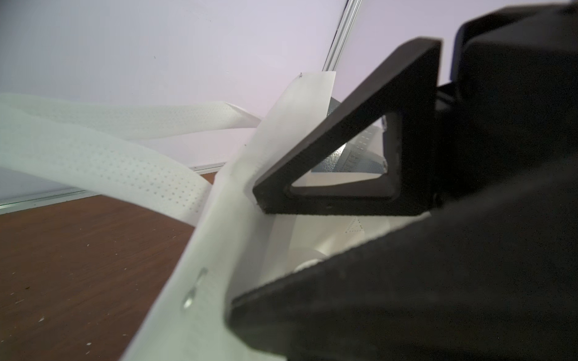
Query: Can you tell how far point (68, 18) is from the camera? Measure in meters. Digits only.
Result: 0.252
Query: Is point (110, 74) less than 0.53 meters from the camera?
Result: Yep.
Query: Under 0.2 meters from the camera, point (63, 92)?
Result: Nope.
